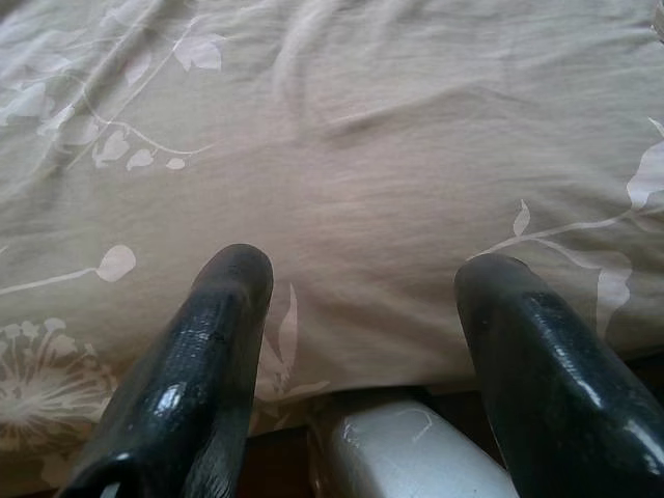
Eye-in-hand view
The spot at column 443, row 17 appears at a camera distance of 29.1 cm.
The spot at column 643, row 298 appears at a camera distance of 23.0 cm.
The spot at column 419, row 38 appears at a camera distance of 28.3 cm.
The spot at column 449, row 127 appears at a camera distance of 25.6 cm.
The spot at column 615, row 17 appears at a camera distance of 28.7 cm.
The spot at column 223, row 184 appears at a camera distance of 24.3 cm.
